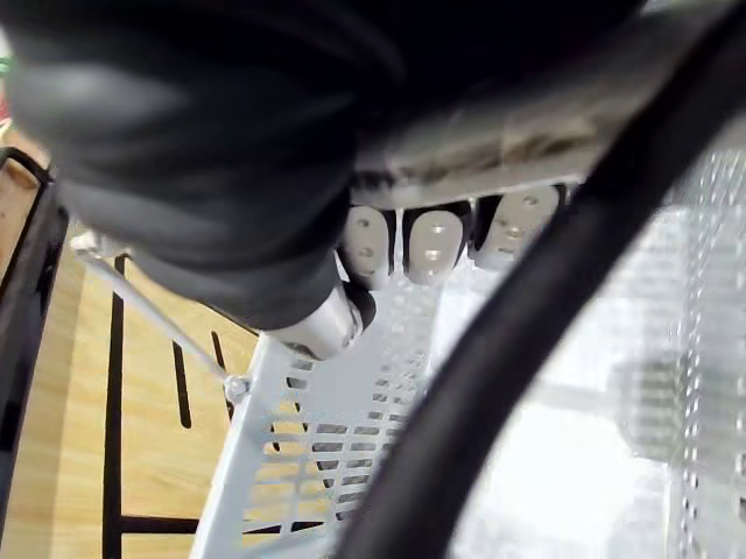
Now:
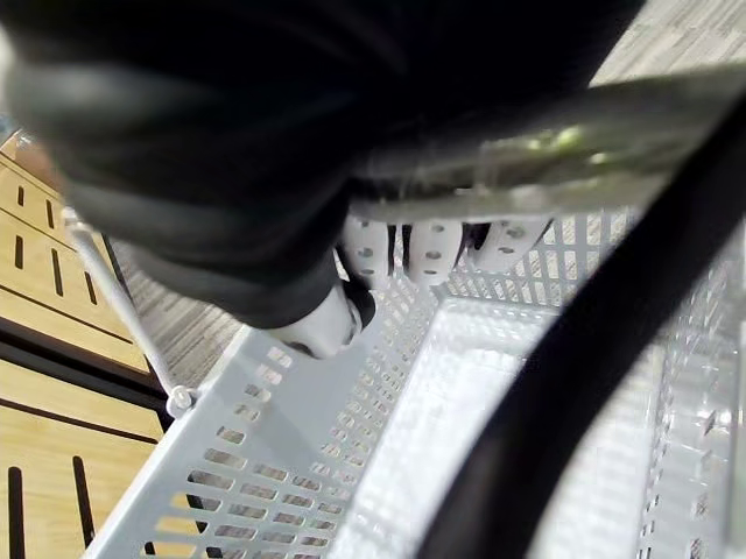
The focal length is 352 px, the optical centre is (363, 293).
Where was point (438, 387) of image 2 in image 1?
hidden
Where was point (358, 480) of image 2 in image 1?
hidden
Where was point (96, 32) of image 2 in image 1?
on the gripper
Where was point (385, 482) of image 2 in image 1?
hidden
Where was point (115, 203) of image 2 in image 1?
on the gripper
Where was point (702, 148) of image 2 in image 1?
on the gripper
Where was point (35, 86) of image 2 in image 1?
on the gripper
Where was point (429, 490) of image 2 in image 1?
hidden
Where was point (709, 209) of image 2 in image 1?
on the gripper
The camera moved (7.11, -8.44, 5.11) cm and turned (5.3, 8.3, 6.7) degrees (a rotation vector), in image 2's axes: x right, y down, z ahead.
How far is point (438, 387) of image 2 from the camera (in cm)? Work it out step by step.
Match in image 1: hidden, so can't triangulate
Depth ≈ 33.6 cm
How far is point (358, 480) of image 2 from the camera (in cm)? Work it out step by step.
Match in image 1: hidden, so can't triangulate
Depth ≈ 31.2 cm
